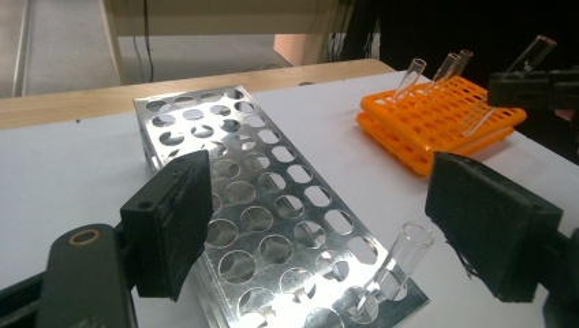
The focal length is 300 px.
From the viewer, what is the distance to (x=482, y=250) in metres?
0.08

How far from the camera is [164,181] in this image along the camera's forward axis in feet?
0.25

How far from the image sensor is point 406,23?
4.359 feet

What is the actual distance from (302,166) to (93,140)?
0.774ft

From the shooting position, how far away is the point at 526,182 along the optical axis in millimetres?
387

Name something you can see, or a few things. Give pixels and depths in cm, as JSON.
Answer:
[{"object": "steel rack", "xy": [260, 205], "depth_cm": 18.8}]

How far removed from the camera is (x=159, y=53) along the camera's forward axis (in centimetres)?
202.7

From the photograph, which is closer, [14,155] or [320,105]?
[14,155]

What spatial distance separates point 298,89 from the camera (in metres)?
0.47

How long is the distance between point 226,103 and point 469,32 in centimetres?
115.0

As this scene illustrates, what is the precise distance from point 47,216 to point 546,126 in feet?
4.03

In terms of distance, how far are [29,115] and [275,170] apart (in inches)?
13.20

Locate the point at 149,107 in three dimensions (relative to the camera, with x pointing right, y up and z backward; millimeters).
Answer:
(-117, 48, -247)

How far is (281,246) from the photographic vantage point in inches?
6.65

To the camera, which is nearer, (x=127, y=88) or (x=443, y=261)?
(x=443, y=261)

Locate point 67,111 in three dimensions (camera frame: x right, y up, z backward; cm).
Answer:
(-27.8, 6.6, -36.8)

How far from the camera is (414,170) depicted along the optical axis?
34.7 cm

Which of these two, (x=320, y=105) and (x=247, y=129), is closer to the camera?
(x=247, y=129)
